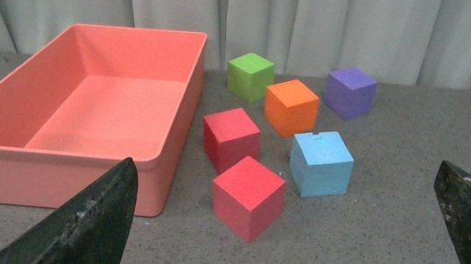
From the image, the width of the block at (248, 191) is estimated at 80 millimetres.
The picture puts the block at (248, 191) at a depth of 388 millimetres.
